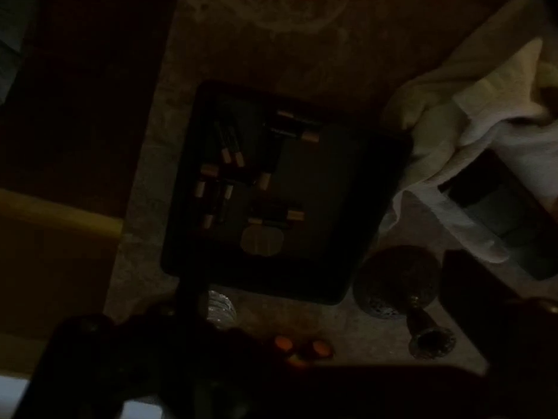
Query: Determine the physical width of the black box at pixel (x=355, y=194). Roughly is fine.
Result: Something like 176mm.
Query: I'm trying to tell which is farther from the camera, the white cloth at pixel (x=503, y=122) or the black box at pixel (x=355, y=194).
Result: Looks like the black box.
